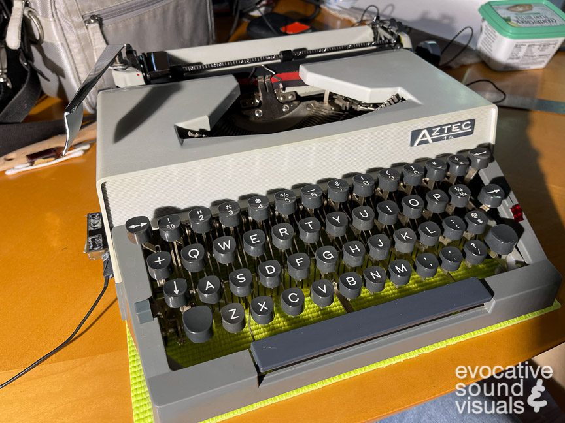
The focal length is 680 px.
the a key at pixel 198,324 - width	2 centimetres
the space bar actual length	14 centimetres
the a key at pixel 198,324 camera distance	39 centimetres
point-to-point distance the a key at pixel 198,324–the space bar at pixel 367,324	10 centimetres
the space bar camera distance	40 centimetres
